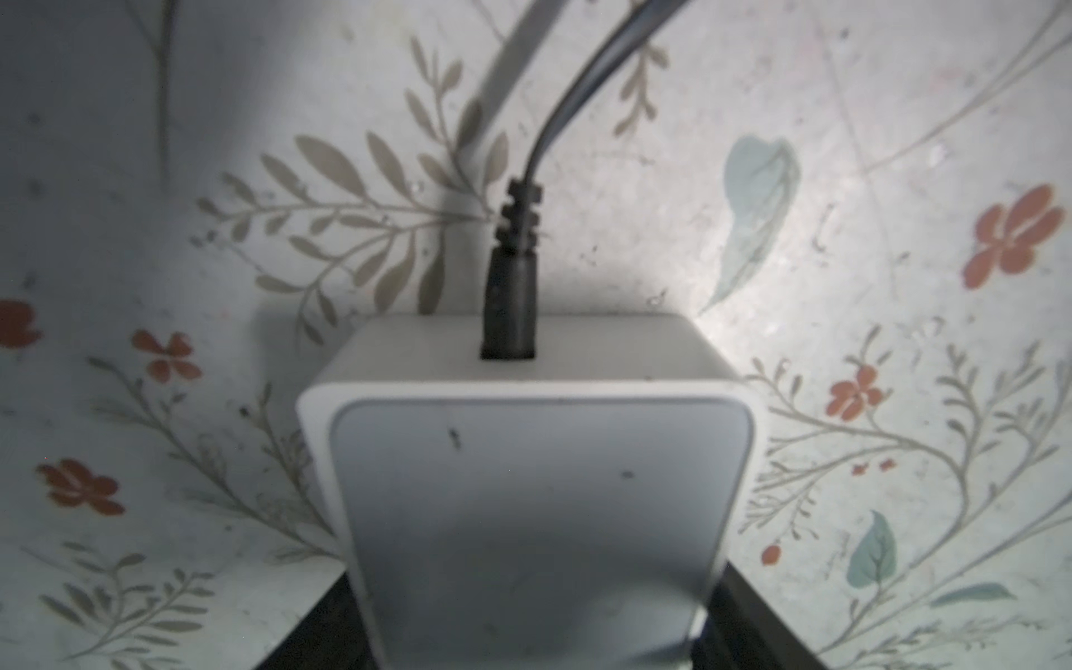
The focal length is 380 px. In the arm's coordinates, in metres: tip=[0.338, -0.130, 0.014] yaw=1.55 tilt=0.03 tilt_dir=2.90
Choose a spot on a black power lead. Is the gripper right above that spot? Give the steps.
Black power lead: at (601, 66)
Going straight down, the gripper lands at: (533, 537)
Offset right in the picture ≈ 0.010 m
Offset up in the picture ≈ 0.096 m
Picture right, in the arm's axes = (cos(yaw), sin(yaw)) = (cos(1.55), sin(1.55)) = (0.021, 1.000)
Picture up, in the arm's axes = (-sin(yaw), cos(yaw)) = (-1.000, 0.021)
Move = offset right × picture right + offset up × picture up = 0.010 × (0.021, 1.000) + 0.096 × (-1.000, 0.021) = (-0.096, 0.012) m
Goal = tip + move = (0.338, -0.130) + (-0.096, 0.012) = (0.242, -0.118) m
Length of the move = √((-0.096)² + 0.012²) = 0.097 m
Lined up (within 0.02 m)? 0.097 ≥ 0.02, so no
